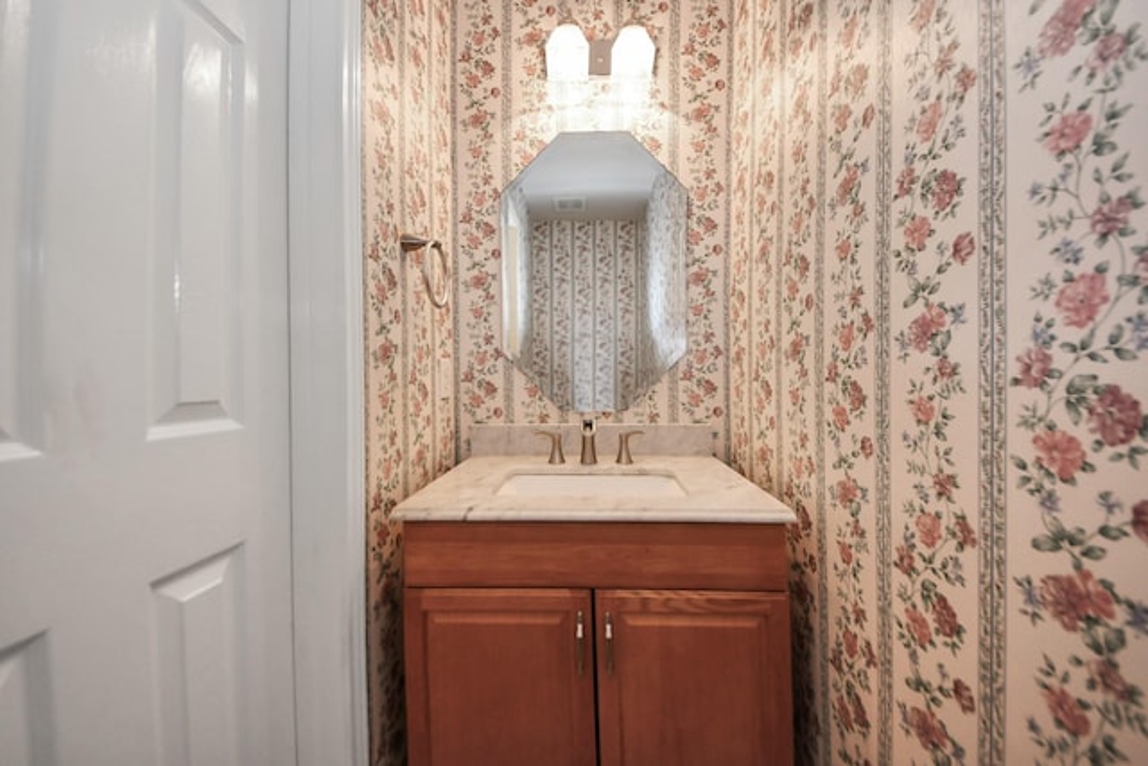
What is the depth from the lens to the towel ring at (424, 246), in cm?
103.8
